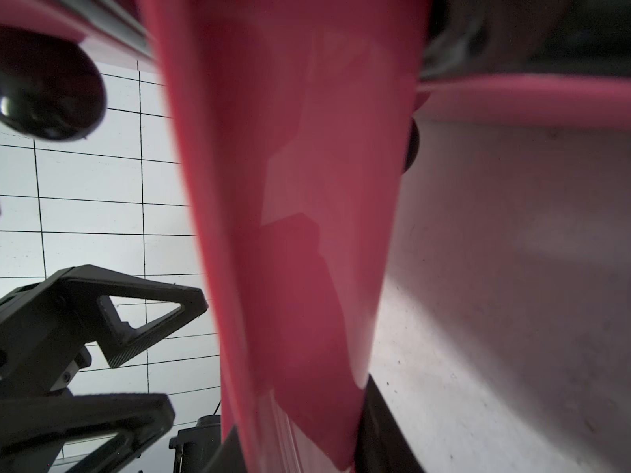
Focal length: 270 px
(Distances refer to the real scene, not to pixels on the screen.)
Measured point to point, the spot at [156, 295] and the spot at [66, 295] are two inches apart.
Measured point to point, the spot at [624, 151] and the spot at [576, 446] are three inches apart.
Measured point to point, the spot at [556, 337] and the spot at [79, 337] are ten inches apart.
The distance from the camera to the spot at [156, 295] is seven inches.
From the lens, the spot at [578, 189] is about three inches away.
The spot at [66, 295] sits six inches from the camera.
From where the picture was taken, the spot at [556, 337] is about three inches away.
